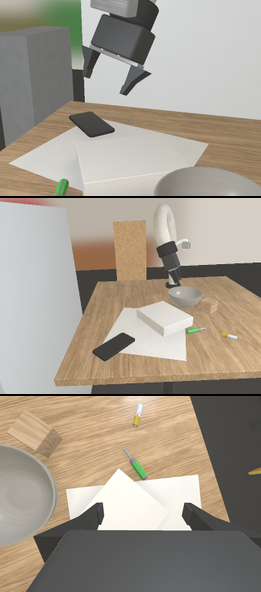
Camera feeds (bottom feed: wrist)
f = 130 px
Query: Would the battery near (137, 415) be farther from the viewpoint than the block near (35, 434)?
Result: yes
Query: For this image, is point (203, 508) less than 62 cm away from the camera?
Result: yes
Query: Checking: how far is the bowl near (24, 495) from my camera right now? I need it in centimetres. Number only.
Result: 26.3
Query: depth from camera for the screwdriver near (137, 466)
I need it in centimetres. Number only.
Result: 29.2
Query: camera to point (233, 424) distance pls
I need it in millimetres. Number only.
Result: 1471
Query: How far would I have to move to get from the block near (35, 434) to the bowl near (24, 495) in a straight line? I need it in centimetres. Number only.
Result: 12.8
